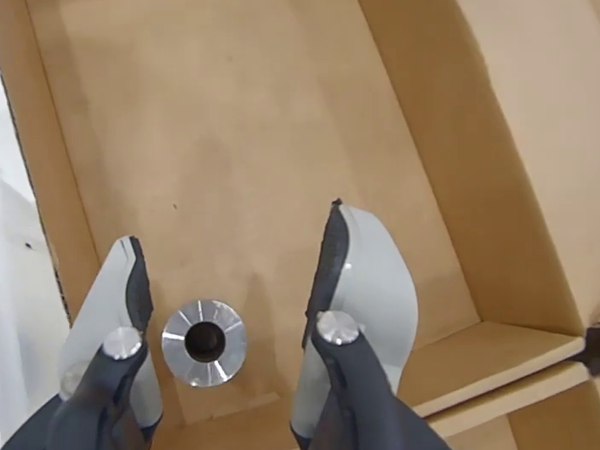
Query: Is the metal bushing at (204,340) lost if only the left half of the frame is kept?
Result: no
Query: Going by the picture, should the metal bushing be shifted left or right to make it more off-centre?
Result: left
